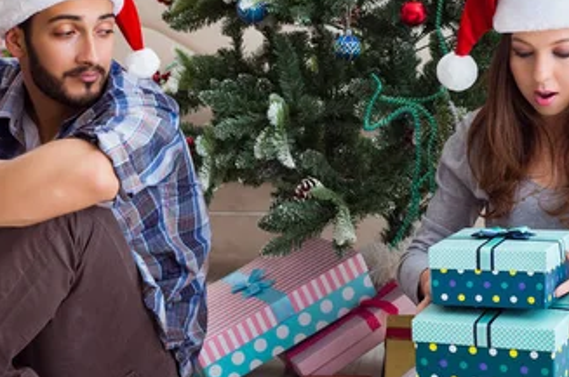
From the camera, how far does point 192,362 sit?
2.40m

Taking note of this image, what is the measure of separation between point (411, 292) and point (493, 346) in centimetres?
30

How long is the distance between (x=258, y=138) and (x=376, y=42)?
31 cm

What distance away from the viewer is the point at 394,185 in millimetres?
2716

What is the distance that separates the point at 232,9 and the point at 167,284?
0.70 m

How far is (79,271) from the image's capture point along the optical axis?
2112mm

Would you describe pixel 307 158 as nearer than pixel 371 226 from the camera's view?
Yes

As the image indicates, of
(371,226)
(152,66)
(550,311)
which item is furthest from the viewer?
(371,226)

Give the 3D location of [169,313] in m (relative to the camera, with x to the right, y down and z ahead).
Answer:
(-0.19, 0.21, 2.33)

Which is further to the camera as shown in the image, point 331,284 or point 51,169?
point 331,284

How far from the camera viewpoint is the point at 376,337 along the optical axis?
2.73m

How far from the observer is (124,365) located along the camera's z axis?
7.34ft

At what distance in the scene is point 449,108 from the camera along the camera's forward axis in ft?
8.82

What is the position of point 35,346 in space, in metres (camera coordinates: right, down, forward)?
(-0.40, 0.25, 2.20)

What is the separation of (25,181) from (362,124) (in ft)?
2.94

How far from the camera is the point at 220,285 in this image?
9.12 ft

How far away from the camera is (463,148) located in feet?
7.53

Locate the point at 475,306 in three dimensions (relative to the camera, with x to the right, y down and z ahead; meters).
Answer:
(0.28, 0.17, 2.03)

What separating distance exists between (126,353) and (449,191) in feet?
1.97

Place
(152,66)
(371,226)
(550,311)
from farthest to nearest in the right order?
(371,226), (152,66), (550,311)

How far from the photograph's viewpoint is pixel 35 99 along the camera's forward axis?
2371 millimetres

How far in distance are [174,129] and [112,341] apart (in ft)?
1.19

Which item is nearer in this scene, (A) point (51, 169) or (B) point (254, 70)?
(A) point (51, 169)
